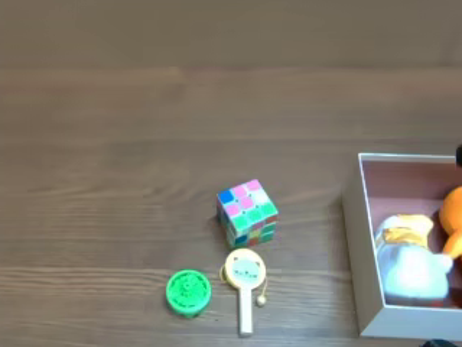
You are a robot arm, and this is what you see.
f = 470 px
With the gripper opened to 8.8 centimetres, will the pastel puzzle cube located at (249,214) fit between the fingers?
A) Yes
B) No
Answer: A
